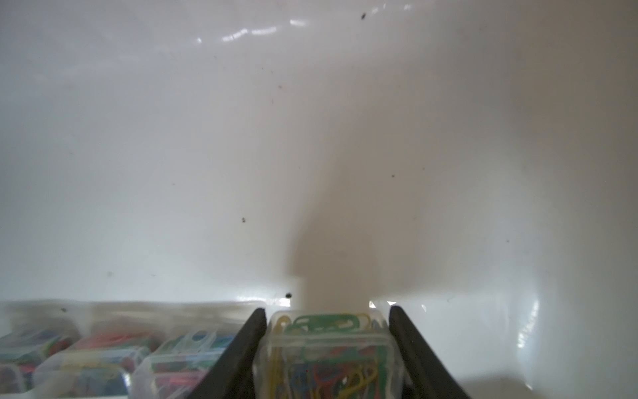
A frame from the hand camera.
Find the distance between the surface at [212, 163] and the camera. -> around 4.3 inches
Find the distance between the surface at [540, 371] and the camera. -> around 4.5 inches
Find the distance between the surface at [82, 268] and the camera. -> around 4.7 inches
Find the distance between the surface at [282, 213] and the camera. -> around 4.4 inches
